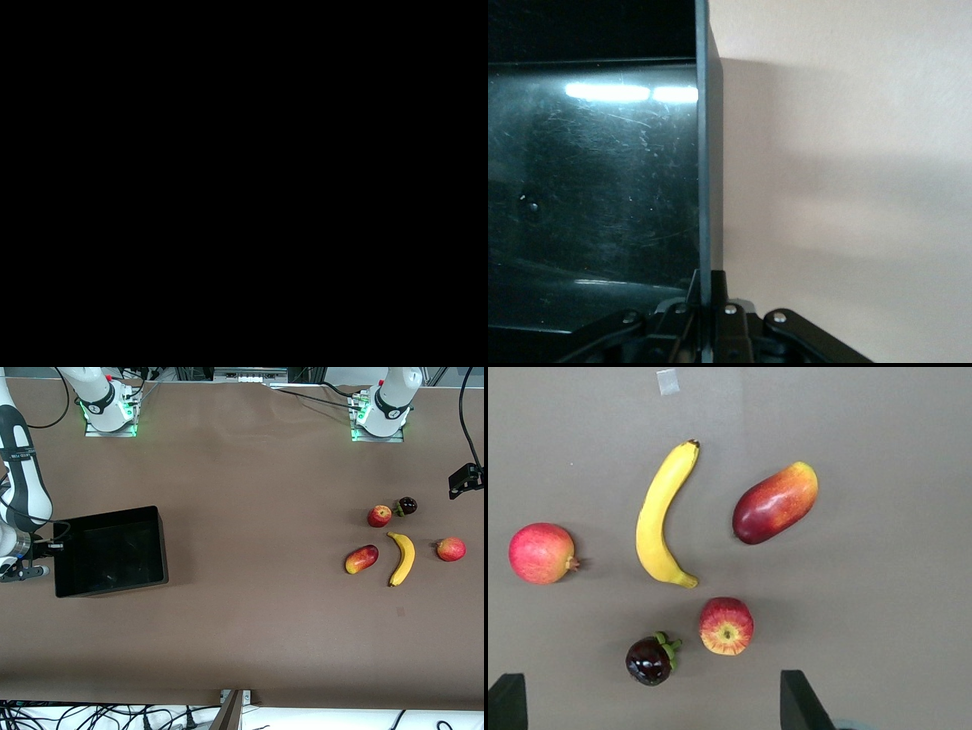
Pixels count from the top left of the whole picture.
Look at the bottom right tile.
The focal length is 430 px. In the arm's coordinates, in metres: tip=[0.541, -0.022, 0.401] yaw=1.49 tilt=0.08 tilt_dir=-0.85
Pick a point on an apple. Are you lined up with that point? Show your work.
Apple: pixel (726, 627)
Where the gripper would land: (692, 522)
Error right in the picture ≈ 0.042 m
Error up in the picture ≈ -0.118 m
Picture right, in the arm's axes = (cos(yaw), sin(yaw)) = (cos(1.49), sin(1.49)) = (0.081, 0.997)
Picture up, in the arm's axes = (-sin(yaw), cos(yaw)) = (-0.997, 0.081)
Move = error right × picture right + error up × picture up = 0.042 × (0.081, 0.997) + (-0.118) × (-0.997, 0.081) = (0.121, 0.032) m
Target = tip + move = (0.541, -0.022) + (0.121, 0.032) = (0.662, 0.010) m
Distance to move = √(0.121² + 0.032²) = 0.125 m
Lined up (within 0.02 m)? 0.125 ≥ 0.02, so no
